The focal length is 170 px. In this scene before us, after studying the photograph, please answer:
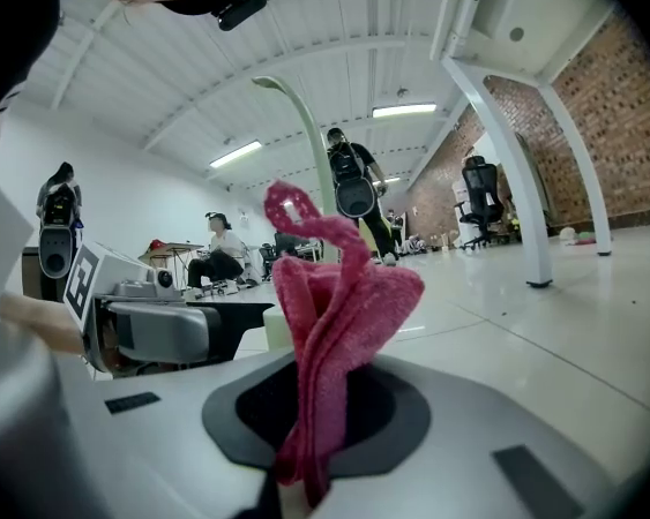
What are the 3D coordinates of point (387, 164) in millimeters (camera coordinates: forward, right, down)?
(5008, 2012, -3043)

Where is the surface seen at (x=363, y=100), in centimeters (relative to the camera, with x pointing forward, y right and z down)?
(250.1, 72.8, -291.4)

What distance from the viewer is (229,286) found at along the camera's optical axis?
69.64 inches

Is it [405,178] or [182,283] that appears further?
[405,178]

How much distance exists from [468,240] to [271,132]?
14.416 ft

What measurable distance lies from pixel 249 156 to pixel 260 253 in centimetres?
301.8

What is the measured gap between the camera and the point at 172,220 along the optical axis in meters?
2.648

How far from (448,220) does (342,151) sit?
380.2 cm

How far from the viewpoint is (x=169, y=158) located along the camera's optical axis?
2546 mm

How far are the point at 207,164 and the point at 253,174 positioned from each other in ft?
4.329

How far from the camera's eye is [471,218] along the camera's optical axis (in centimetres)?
184.5

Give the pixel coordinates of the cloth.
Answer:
(330, 311)

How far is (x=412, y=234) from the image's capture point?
6.632m

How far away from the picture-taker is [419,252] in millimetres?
3944

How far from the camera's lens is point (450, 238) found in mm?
3280

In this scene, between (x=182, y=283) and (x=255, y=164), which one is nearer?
(x=182, y=283)

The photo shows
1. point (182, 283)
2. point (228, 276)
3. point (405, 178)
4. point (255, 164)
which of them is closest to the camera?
point (228, 276)

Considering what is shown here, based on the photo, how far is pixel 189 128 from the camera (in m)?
2.163
